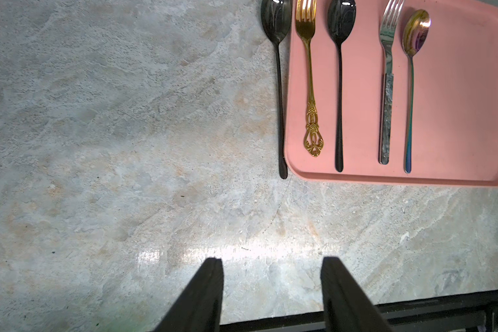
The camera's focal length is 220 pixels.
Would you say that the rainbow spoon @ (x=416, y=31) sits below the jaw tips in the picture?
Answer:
No.
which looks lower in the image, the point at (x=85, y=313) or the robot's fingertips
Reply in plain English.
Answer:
The point at (x=85, y=313) is lower in the image.
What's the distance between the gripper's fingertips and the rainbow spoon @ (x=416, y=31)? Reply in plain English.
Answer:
From the end effector fingertips to the rainbow spoon @ (x=416, y=31) it is 35.3 centimetres.
